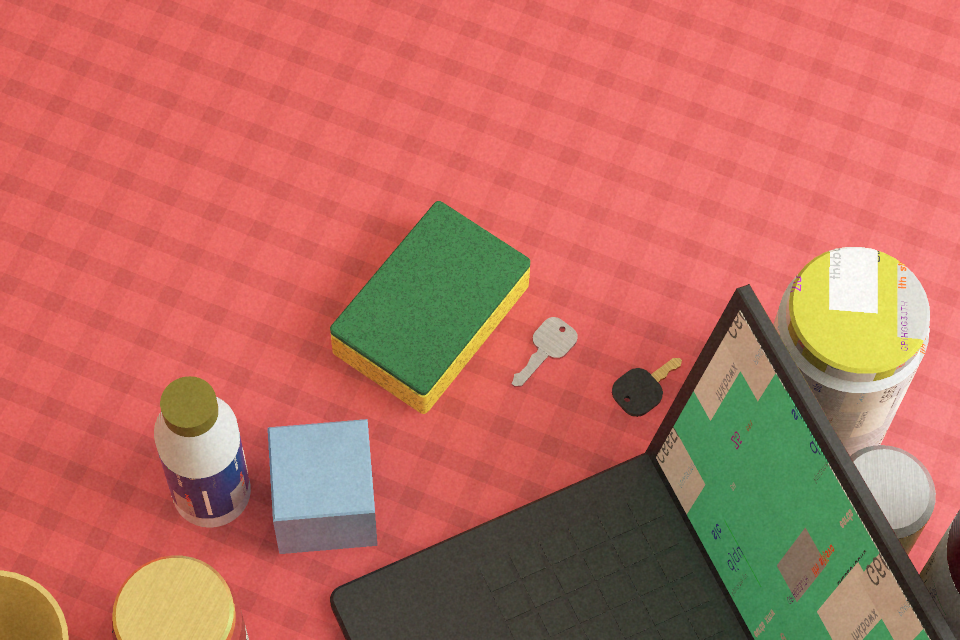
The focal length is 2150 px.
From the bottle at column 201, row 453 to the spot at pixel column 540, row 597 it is 0.21 m.
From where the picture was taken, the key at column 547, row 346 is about 1.30 m away.
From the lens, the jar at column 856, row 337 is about 1.14 m away.
